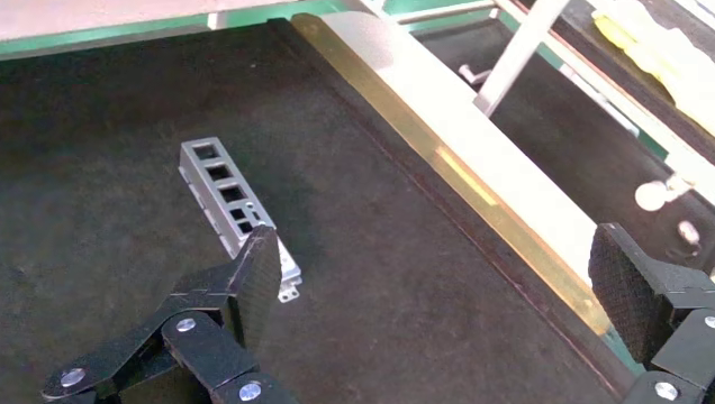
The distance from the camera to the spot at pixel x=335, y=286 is 35.7 cm.
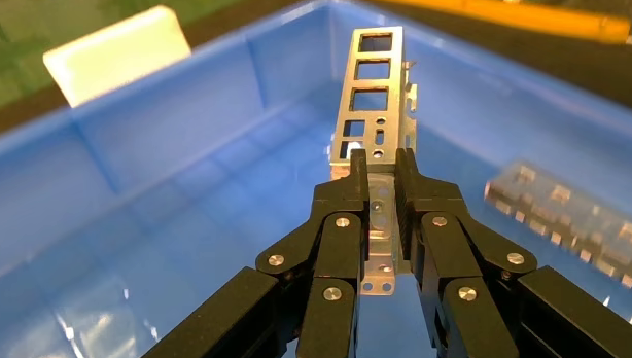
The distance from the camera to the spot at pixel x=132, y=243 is 29.0 cm.
